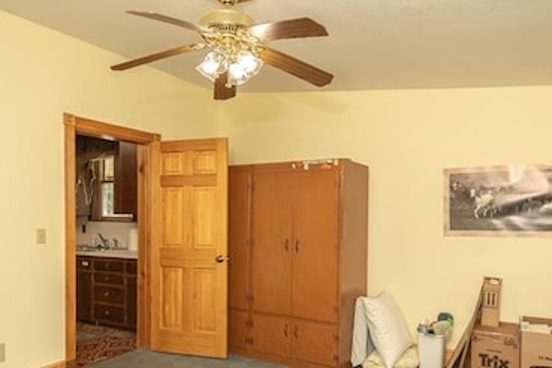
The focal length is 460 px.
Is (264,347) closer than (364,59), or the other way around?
(364,59)

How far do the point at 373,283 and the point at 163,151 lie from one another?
7.79 feet

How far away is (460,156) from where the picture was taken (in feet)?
13.6

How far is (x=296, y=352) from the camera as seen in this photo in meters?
3.99

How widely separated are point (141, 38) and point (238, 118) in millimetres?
1858

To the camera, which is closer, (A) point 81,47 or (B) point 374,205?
(A) point 81,47

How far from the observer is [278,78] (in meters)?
4.24

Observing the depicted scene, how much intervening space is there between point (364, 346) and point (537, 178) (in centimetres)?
206

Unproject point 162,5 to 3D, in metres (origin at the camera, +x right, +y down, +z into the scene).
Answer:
(-0.67, -1.05, 2.80)

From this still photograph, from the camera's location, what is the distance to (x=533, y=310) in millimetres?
3848

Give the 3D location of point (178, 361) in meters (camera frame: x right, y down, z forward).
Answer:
(-0.87, 1.59, 4.10)

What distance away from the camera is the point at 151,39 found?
350 centimetres

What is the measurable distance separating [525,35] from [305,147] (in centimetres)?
234

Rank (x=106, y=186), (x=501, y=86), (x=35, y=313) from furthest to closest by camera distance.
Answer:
(x=106, y=186) → (x=501, y=86) → (x=35, y=313)

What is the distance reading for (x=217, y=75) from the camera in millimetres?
2544

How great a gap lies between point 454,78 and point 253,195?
2018mm

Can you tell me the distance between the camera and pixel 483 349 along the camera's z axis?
11.3ft

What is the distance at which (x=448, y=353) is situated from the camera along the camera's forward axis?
3976mm

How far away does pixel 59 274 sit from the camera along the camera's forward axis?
3.58 m

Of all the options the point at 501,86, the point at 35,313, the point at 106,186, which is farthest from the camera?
the point at 106,186

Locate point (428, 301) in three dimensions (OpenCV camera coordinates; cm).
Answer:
(141, 108, 419)

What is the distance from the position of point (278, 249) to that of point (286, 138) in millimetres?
1303

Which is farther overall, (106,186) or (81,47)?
(106,186)
